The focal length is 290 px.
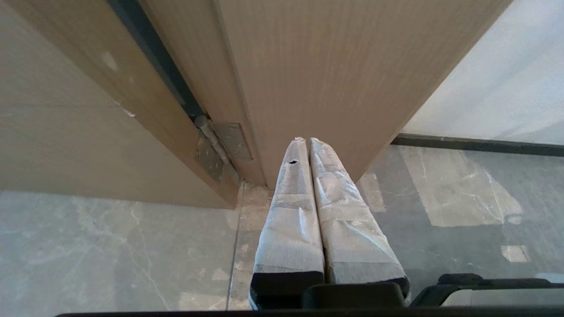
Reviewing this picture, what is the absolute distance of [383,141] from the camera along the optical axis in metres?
0.372

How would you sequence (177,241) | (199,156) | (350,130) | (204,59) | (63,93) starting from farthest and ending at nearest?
(177,241), (199,156), (350,130), (204,59), (63,93)

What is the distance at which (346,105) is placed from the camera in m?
0.296

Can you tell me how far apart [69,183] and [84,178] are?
0.089 metres

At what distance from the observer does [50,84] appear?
19.7cm

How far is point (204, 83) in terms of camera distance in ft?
0.997

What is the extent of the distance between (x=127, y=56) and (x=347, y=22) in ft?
0.544

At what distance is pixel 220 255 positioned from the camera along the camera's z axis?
0.634m

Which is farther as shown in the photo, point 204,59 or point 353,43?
point 204,59

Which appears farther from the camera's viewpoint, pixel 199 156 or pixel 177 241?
pixel 177 241

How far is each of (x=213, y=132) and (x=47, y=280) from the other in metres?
0.558

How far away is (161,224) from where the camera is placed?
65.3cm

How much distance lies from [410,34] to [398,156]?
56.8 centimetres

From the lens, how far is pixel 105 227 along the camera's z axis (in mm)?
654

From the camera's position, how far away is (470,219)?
670 mm

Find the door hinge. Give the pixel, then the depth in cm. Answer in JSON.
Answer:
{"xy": [224, 141], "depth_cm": 46.1}

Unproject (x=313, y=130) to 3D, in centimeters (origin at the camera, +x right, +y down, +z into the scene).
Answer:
(3.8, -4.1, 35.9)

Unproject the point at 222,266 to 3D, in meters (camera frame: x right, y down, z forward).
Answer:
(-0.130, 0.226, 0.624)
